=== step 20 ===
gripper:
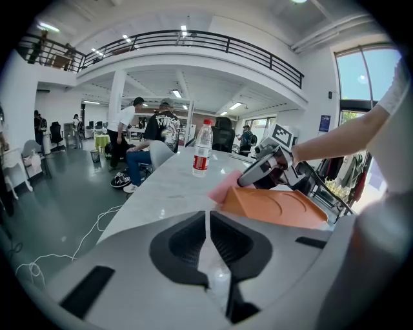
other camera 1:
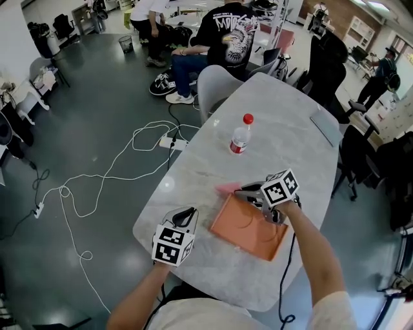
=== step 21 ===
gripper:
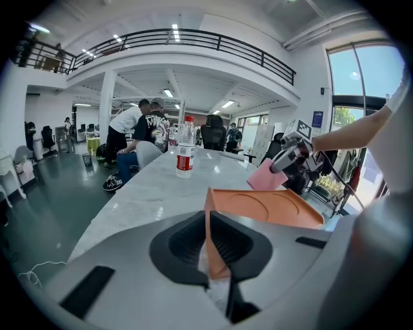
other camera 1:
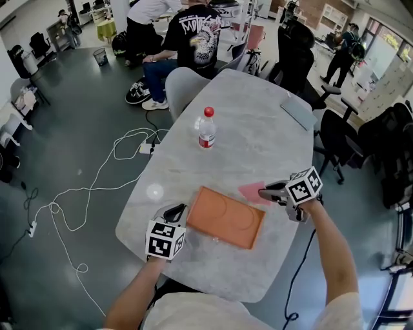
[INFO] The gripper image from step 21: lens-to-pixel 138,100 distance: 2.6 metres
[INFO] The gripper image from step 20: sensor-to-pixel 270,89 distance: 1.9 metres
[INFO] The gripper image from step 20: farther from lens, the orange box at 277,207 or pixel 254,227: The orange box at 277,207
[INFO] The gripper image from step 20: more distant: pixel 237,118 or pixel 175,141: Pixel 237,118
